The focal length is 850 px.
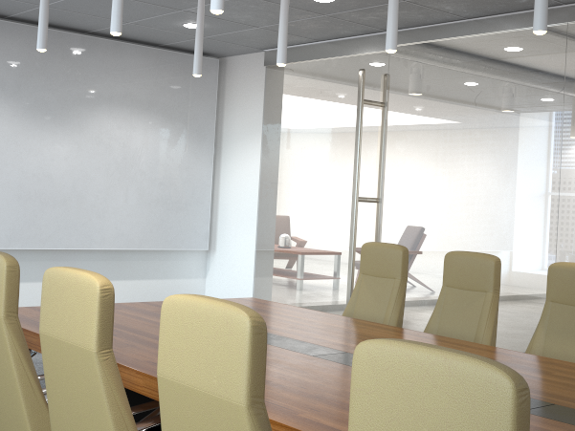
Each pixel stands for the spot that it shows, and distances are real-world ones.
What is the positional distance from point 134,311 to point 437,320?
6.92 feet

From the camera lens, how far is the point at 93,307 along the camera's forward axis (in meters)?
2.90

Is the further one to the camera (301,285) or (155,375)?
(301,285)

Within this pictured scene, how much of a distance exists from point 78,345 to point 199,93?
7986 mm

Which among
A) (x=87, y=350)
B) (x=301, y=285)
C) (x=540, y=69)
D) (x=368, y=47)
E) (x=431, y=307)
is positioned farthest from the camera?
(x=301, y=285)

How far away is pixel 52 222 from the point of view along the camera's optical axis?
9416 mm

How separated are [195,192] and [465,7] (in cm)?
444

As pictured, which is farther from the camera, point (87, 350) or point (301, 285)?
point (301, 285)

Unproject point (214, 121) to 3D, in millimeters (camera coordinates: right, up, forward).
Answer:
(-938, 1210, 10870)

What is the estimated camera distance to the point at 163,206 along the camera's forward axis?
10.4 metres

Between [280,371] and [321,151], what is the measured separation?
5775 millimetres

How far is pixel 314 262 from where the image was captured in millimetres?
9622

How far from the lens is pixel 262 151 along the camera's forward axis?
10.3 meters

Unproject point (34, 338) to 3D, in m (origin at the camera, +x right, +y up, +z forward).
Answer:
(-1.38, -0.67, 4.59)

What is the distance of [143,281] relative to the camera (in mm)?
10519

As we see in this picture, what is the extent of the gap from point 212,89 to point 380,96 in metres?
2.71

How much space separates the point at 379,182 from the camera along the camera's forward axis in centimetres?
893

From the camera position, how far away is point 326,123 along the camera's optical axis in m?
9.54

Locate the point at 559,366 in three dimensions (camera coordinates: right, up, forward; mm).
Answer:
(1438, -799, 4631)

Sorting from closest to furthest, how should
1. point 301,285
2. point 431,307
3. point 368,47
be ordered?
point 431,307 → point 368,47 → point 301,285

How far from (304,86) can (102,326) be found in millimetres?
7222

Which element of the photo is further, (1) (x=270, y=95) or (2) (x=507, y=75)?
(1) (x=270, y=95)

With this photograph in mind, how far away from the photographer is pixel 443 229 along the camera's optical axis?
8.32m
